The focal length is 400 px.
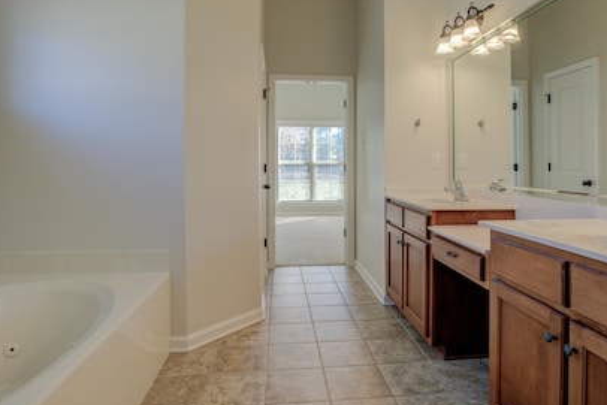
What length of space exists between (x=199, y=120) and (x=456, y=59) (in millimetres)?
1874

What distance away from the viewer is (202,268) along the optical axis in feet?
8.15

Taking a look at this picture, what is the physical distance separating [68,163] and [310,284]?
7.02 feet

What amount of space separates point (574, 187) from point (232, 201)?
1.88 metres

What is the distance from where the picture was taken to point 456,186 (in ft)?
8.30

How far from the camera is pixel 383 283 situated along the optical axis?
3.12 m

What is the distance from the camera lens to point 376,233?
3325 millimetres

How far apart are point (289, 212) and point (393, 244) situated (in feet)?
17.5

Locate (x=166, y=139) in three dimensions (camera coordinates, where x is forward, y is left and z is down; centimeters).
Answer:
(233, 79, -38)

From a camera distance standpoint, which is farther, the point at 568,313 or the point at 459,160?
the point at 459,160

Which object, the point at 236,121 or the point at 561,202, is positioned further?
the point at 236,121

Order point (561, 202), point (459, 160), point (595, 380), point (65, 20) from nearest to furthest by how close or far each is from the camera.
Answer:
point (595, 380) < point (561, 202) < point (65, 20) < point (459, 160)

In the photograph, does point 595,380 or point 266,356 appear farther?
point 266,356

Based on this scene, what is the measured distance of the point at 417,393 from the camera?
1946 mm

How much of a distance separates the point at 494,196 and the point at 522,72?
80cm

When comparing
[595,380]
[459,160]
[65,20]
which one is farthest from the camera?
[459,160]

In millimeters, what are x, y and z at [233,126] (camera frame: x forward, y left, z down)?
(2515, 437, -498)

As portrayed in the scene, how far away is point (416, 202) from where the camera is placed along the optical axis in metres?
2.44

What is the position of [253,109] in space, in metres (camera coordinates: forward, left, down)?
(2.58, 0.32, -0.62)

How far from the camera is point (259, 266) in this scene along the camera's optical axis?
2.78 meters

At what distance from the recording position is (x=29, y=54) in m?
2.29

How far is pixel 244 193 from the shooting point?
2614 millimetres

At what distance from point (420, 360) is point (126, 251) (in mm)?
1781
